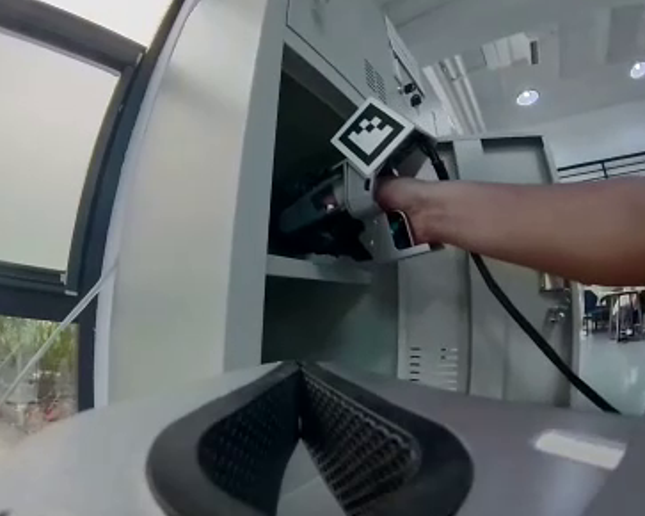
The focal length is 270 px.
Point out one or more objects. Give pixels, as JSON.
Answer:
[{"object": "black cable", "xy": [528, 326]}]

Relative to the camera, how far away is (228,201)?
177mm

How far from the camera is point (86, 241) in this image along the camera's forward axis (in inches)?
23.22

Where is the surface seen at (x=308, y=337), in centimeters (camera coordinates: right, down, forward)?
(-2.5, 14.7, 48.9)

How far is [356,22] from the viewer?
37.8 centimetres

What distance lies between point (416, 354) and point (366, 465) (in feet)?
1.092

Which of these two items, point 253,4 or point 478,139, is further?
point 478,139

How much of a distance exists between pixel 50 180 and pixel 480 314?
104.6cm

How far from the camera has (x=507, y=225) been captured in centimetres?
20.9

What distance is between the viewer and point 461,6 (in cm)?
120.3

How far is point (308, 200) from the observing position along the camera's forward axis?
296mm

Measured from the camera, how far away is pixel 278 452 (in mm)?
93

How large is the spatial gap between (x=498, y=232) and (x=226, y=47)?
1.130ft

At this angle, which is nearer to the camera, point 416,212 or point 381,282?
point 416,212

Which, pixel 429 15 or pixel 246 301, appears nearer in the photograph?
pixel 246 301

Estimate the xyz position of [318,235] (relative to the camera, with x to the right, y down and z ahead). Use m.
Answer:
(-0.004, -0.026, 0.309)

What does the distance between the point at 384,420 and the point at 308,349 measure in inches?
17.22

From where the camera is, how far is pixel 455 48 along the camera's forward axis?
52.38 inches
